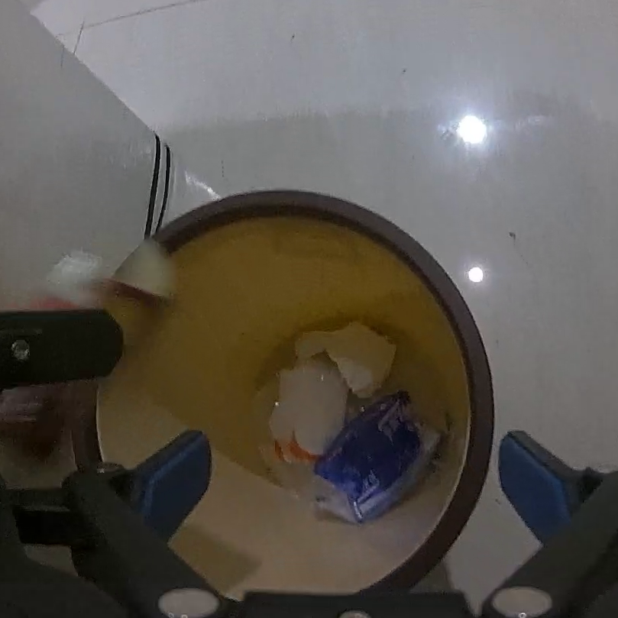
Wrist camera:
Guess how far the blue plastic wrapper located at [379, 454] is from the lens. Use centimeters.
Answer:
51 cm
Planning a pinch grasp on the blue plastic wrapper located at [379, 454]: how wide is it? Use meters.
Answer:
0.08 m
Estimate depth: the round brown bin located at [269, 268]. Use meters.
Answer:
0.40 m
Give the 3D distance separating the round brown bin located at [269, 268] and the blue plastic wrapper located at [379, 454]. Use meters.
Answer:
0.21 m
